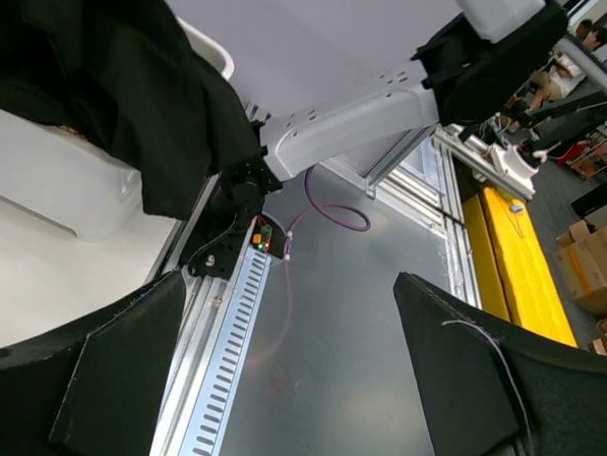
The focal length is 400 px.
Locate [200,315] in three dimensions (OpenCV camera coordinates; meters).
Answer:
(-0.122, 0.104, 0.469)

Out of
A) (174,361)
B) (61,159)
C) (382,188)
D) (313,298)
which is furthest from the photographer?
(382,188)

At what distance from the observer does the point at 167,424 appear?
1.251ft

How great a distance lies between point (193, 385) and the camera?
1.366ft

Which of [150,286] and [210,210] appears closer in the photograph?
[150,286]

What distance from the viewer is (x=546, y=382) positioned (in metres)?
0.065

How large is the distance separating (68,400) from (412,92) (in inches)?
14.67

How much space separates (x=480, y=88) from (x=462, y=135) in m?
0.956

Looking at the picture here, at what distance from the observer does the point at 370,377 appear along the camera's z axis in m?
0.551

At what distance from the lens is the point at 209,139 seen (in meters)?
0.350

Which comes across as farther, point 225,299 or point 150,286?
point 225,299

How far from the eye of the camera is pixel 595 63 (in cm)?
76.1

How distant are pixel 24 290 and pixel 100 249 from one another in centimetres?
8.6

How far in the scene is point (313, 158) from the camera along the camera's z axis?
44.6 cm

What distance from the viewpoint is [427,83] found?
369 mm

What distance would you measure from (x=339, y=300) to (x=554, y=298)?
73.36 inches

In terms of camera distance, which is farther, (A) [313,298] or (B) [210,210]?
(A) [313,298]

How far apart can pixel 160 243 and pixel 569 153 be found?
6.270 metres

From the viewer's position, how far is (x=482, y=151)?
1.293m

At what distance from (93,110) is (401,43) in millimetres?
524

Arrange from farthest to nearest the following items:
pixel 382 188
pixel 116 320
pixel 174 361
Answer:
pixel 382 188 → pixel 174 361 → pixel 116 320

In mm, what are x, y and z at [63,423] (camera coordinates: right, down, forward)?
(-44, 36, 70)

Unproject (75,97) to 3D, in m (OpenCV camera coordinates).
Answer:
(-0.173, -0.099, 0.296)
